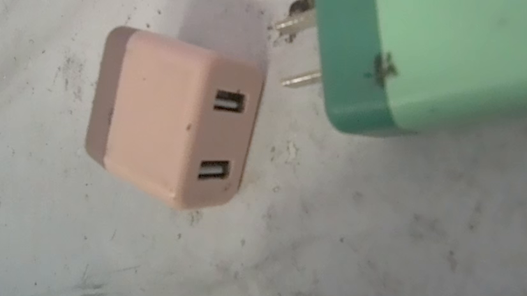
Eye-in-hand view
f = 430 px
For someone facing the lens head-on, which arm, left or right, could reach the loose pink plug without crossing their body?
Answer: Right.
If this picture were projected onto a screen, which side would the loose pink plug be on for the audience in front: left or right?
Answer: Left.
